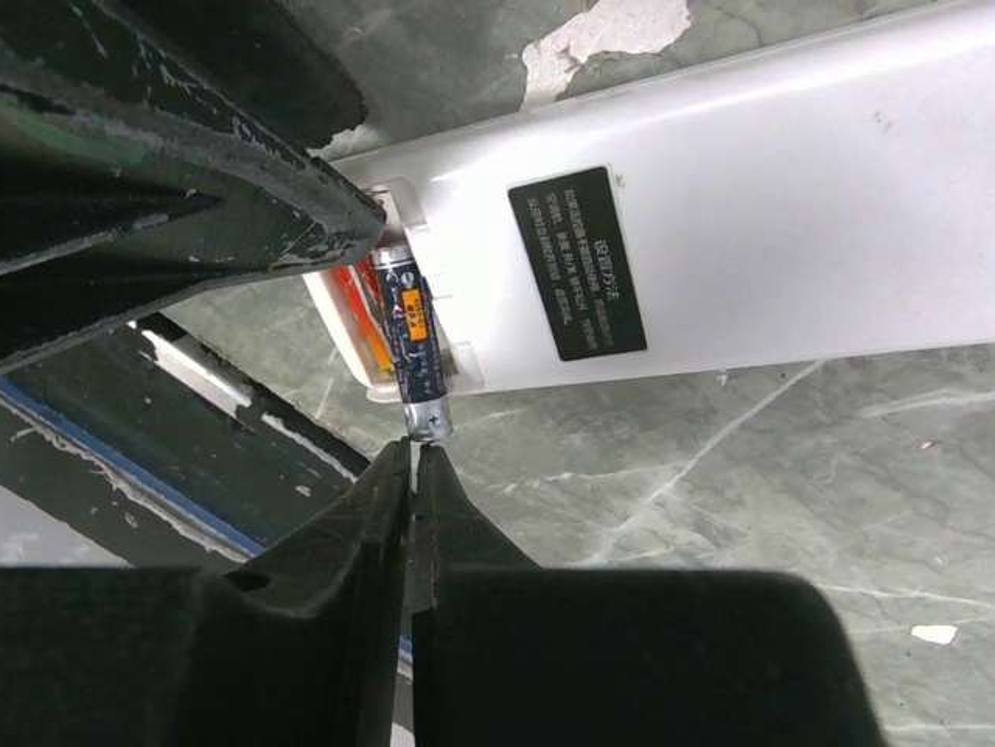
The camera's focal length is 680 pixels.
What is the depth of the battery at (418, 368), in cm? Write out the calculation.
True size ≈ 4.1 cm
Endpoints: (394, 243), (432, 439)
Size in pixels = √((432 - 394)² + (439 - 243)²) = 200 px
Depth = focal length × true size / size in pixels = 680 × 4.1 / 200 = 13.9 cm
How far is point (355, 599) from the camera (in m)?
0.069
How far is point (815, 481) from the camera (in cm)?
15.8
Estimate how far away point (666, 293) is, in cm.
11.9
